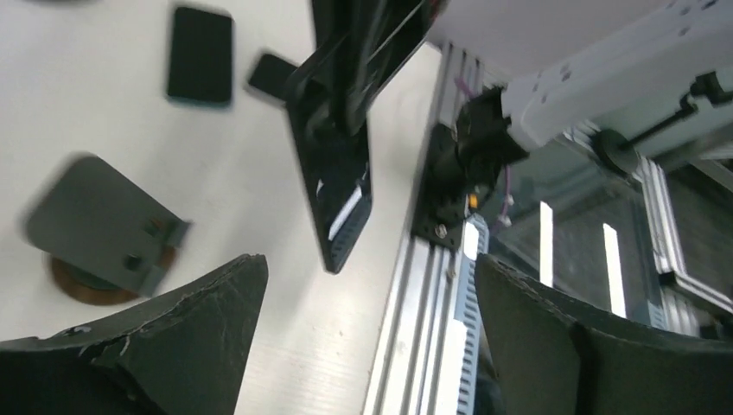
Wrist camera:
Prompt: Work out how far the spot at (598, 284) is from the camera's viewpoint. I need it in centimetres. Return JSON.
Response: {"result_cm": 57.8}

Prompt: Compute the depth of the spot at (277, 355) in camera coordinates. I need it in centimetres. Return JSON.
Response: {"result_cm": 34.4}

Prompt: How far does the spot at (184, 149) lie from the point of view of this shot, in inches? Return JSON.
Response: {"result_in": 15.0}

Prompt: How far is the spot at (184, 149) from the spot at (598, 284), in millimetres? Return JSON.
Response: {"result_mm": 605}

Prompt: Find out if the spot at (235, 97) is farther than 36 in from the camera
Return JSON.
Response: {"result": false}

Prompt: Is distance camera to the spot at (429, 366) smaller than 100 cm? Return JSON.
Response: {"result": true}

